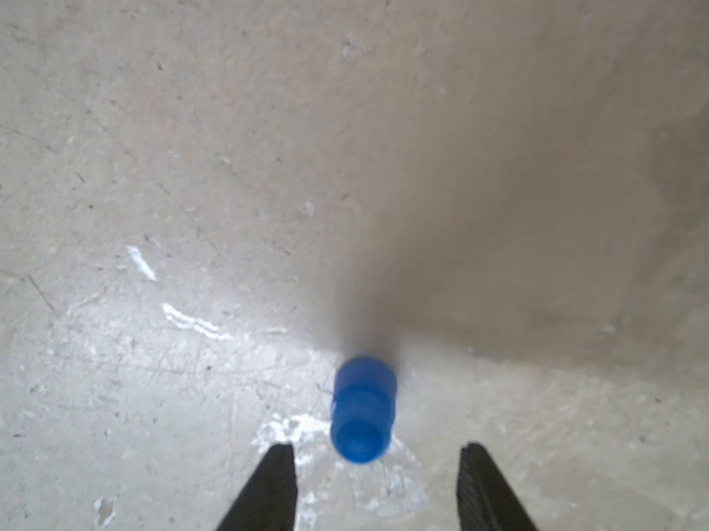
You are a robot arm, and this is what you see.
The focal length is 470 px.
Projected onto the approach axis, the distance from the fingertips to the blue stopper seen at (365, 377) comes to 0.02 m.
